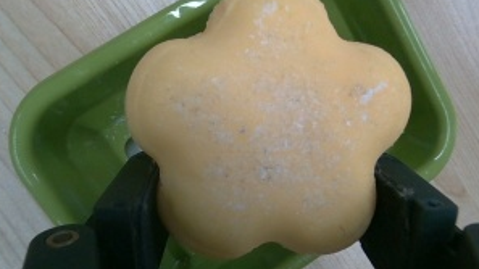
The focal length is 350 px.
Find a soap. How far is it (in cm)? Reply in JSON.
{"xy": [266, 118], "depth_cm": 6.2}
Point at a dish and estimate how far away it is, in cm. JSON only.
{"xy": [50, 123], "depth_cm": 10.5}
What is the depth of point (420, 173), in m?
0.114
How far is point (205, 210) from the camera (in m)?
0.065
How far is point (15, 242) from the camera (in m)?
0.133
